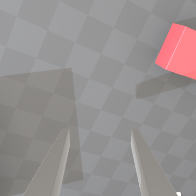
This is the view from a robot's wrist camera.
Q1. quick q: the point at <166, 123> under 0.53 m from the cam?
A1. Yes.

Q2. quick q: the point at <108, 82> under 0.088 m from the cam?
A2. No.

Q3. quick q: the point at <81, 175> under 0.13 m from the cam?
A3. No.

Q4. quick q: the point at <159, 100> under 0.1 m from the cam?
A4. No.

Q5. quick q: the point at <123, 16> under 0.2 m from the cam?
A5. Yes.

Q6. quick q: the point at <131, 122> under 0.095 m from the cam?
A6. No.

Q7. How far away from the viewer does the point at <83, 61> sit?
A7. 0.179 m.

